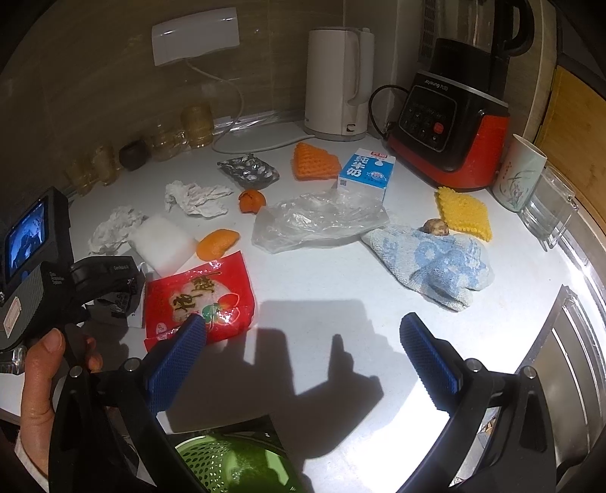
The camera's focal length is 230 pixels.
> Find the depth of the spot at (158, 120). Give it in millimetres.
422 mm.
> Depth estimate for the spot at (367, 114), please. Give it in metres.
About 0.44 m from the camera.
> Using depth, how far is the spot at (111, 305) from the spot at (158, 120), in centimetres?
Looks like 45 cm.
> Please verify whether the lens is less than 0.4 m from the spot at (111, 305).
yep
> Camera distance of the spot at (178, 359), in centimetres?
Somewhere near 8 cm.
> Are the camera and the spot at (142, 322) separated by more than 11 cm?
yep
